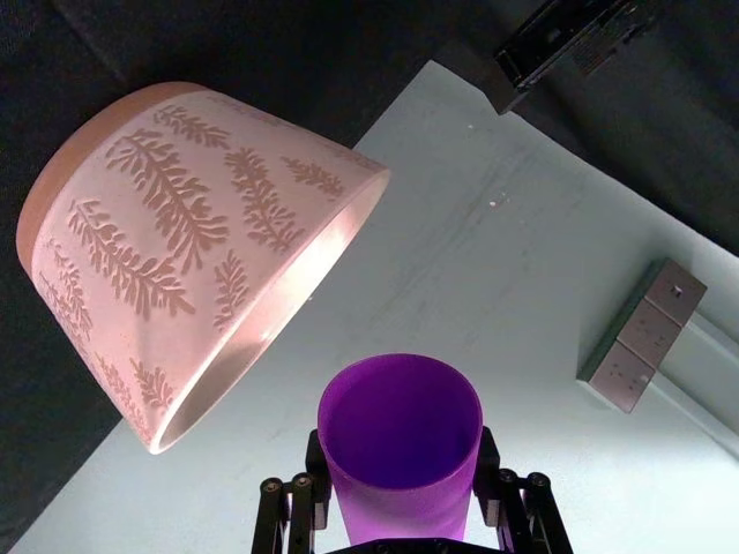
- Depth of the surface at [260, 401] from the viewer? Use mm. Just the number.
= 709
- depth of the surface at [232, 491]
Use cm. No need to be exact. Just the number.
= 69
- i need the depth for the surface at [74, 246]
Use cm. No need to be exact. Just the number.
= 13
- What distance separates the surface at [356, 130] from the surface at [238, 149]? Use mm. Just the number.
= 300
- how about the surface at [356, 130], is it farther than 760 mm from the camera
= No
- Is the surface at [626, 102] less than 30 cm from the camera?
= No
